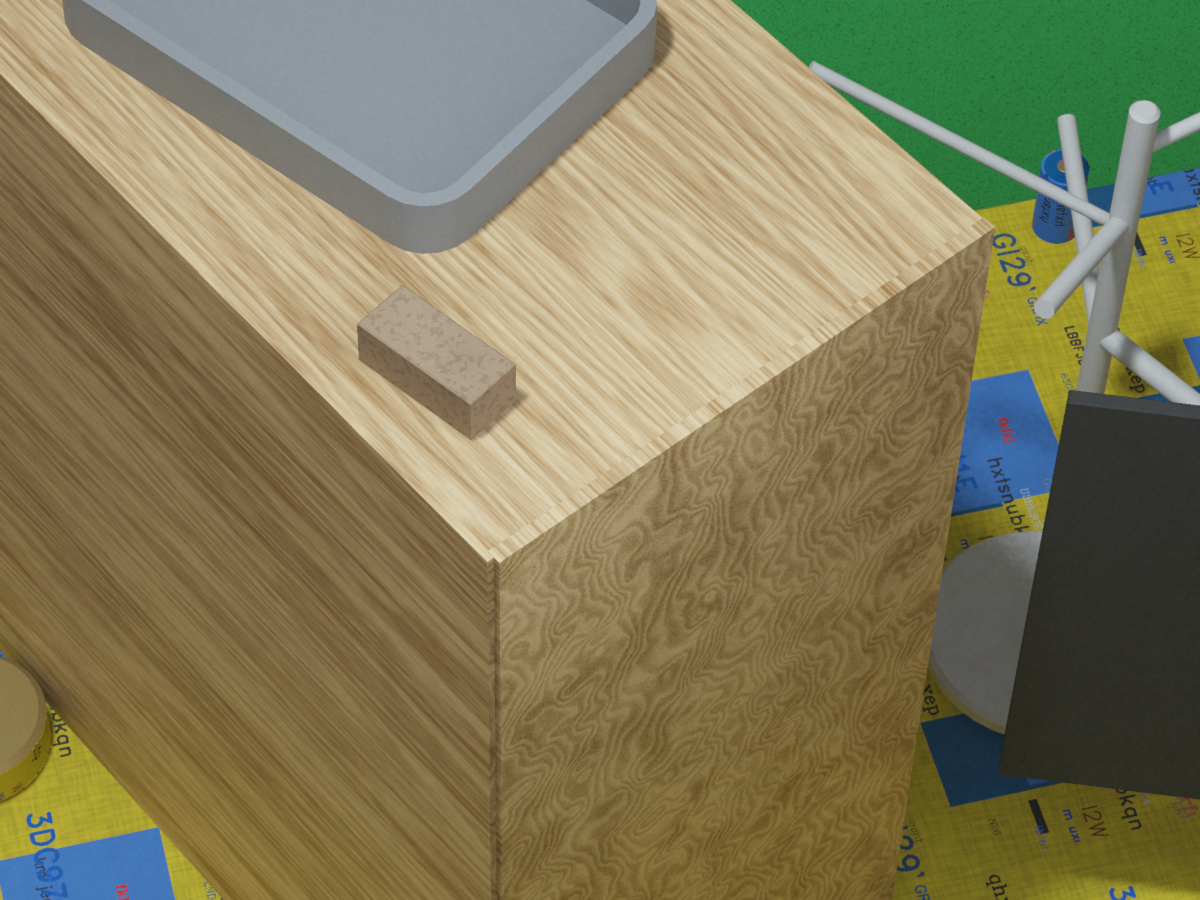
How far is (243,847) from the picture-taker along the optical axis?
207.9cm

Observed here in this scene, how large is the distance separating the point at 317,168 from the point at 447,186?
5.8cm

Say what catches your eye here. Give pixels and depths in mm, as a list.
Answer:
- box (436,362): 1613 mm

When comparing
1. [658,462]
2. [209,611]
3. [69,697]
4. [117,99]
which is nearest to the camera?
[658,462]

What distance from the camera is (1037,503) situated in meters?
2.334

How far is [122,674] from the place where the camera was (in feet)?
6.846

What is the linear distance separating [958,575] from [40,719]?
53.4cm

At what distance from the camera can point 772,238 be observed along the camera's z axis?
1688mm

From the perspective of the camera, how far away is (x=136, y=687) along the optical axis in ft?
6.820

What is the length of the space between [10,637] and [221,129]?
593mm

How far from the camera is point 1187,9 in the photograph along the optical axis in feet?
9.421

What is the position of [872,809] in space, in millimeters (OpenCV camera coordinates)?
(142, 187, 2050)

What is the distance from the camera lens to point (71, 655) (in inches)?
84.47

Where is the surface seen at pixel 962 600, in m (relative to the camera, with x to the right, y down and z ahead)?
(0.210, 0.087, 2.275)

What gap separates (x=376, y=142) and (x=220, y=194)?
0.072 m

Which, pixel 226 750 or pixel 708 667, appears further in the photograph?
pixel 226 750

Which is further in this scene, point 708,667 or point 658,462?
point 708,667

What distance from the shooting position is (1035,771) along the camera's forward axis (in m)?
2.054
